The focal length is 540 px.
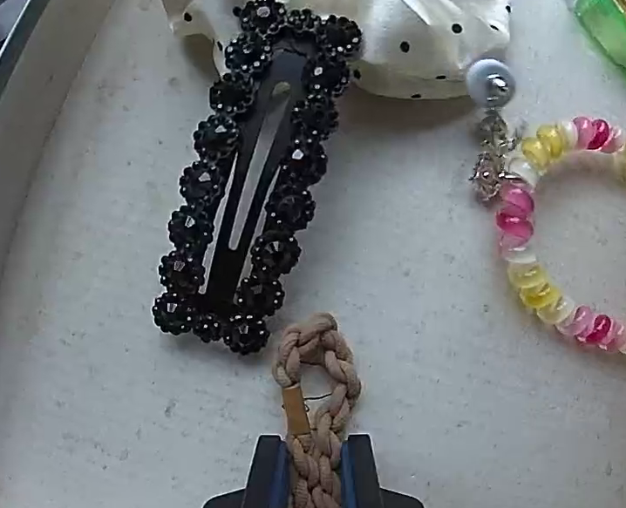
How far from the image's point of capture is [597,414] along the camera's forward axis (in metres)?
0.131

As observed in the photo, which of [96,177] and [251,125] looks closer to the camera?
[251,125]

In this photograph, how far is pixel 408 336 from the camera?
0.131m

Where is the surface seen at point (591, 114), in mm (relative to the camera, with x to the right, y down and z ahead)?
(84, -44, 144)

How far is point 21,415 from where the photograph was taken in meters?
0.126

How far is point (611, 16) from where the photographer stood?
13.6 centimetres

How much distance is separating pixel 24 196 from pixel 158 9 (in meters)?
0.067

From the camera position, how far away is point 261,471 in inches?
3.83

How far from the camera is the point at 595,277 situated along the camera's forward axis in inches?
5.37

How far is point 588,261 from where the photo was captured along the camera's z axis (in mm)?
137

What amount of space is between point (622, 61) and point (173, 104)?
0.137 metres

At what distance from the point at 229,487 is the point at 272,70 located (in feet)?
0.330

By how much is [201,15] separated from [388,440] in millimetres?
113

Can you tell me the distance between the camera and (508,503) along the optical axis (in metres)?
0.126

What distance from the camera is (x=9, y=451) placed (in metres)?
0.125

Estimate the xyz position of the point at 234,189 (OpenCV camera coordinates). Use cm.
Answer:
(-1.7, -1.4, 11.7)

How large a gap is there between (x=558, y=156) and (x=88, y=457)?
14.5 cm

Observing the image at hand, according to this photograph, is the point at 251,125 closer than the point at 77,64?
Yes

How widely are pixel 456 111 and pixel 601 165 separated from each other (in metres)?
0.047

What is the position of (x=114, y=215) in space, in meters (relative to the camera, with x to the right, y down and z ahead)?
(-0.052, -0.011, 0.135)
